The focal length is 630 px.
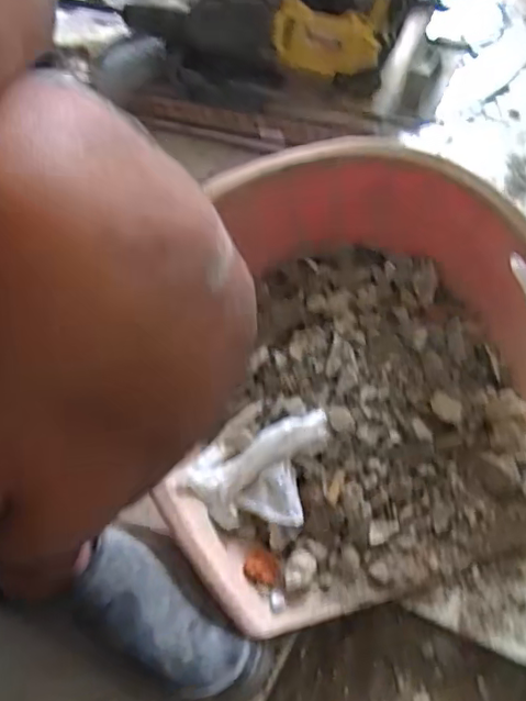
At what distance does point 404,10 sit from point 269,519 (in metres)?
0.726

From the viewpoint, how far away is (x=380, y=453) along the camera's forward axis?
0.580m

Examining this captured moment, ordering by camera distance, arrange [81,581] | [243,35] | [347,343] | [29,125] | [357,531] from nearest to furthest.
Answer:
[29,125] → [81,581] → [357,531] → [347,343] → [243,35]

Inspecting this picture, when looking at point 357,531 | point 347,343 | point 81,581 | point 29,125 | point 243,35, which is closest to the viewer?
point 29,125

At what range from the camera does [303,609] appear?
1.716 feet

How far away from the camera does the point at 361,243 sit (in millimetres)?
683

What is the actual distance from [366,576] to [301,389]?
178mm

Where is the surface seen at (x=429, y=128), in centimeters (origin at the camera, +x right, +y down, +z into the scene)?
(26.0, -34.5, 92.5)

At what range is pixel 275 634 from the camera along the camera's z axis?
20.02 inches

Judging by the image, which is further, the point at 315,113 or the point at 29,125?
the point at 315,113

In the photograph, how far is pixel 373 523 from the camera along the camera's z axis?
561 millimetres

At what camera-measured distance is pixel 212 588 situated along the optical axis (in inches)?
20.26

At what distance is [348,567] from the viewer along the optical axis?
0.542 meters

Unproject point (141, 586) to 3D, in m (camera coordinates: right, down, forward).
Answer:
(-0.087, 0.180, 0.514)

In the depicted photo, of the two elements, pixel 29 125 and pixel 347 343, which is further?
pixel 347 343

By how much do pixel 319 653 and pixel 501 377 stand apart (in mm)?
310

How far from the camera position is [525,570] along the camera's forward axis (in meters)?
0.547

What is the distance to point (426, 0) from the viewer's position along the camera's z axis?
1.039m

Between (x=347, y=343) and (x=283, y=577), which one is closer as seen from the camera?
(x=283, y=577)

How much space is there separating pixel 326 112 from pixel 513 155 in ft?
1.020

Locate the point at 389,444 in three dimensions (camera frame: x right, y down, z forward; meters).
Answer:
(0.122, 0.089, 0.584)

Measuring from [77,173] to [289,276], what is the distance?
511mm

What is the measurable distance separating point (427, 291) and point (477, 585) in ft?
0.975
